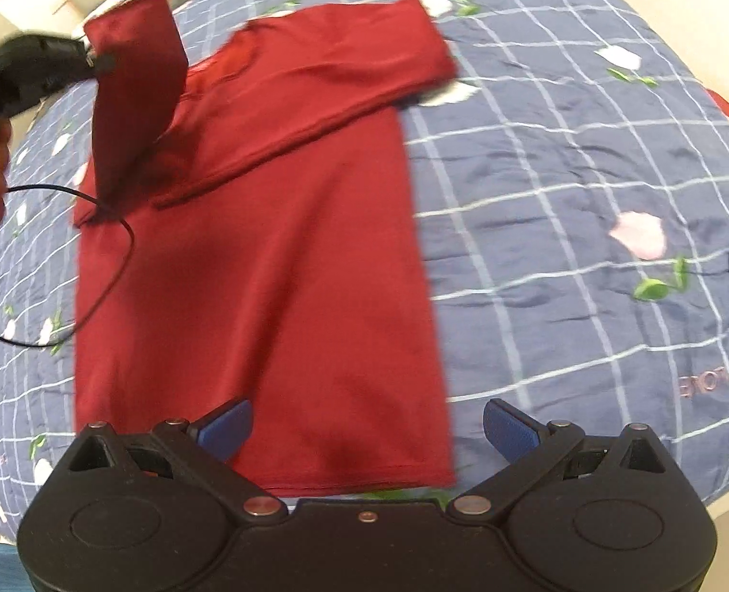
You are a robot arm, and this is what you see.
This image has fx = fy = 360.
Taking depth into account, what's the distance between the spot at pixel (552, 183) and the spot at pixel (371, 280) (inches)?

Approximately 6.3 in.

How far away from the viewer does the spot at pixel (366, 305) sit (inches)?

Approximately 9.3 in.

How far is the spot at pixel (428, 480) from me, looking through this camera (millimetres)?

Approximately 207 mm.

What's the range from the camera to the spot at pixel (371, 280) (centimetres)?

Approximately 24.1 cm.

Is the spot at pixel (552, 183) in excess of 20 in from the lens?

No.

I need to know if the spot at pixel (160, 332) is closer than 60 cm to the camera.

Yes.

